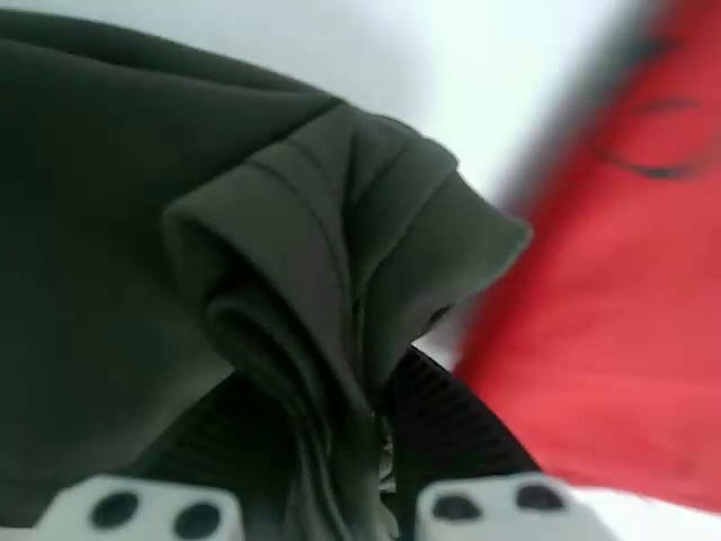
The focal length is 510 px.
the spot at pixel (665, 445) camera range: 14.4cm
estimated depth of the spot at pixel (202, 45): 11.8cm
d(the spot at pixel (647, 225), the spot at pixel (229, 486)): 10.4cm
